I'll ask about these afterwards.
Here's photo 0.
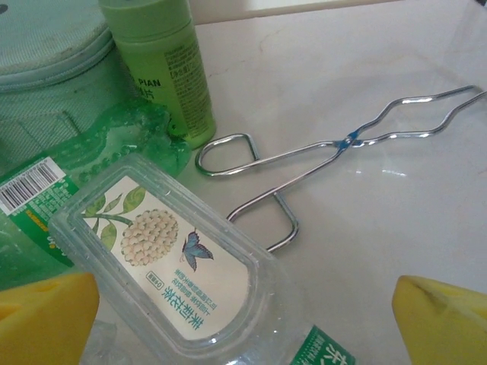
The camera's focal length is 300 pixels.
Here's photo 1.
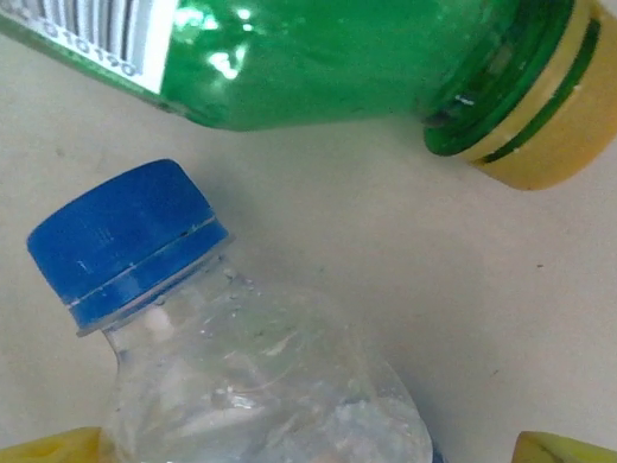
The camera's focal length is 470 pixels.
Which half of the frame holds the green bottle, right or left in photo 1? Right
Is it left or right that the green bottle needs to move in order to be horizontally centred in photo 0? Right
